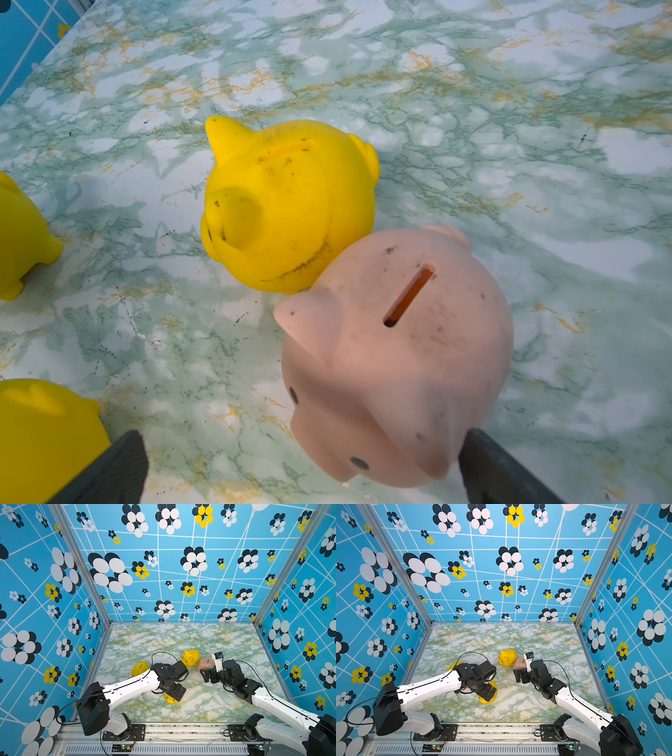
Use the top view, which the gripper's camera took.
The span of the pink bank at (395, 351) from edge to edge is 9.6 centimetres.
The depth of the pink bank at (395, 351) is 12.1 centimetres.
